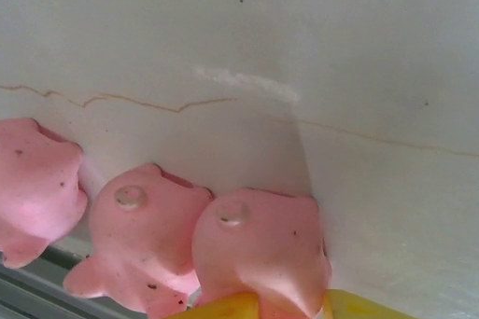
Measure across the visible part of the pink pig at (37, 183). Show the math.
Physical size ≈ 3.9 cm
Opposite edges: (37, 124), (37, 256)
Size in pixels = 256 - 124 = 132 px
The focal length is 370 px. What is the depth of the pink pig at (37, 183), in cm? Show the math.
Depth = focal length × physical size / size in pixels = 370 × 3.9 / 132 = 10.9 cm
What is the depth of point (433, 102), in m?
0.07
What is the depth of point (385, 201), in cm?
8.4
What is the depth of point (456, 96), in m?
0.07
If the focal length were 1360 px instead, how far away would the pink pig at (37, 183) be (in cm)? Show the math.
Depth = focal length × physical size / size in pixels = 1360 × 3.9 / 132 = 40.2 cm
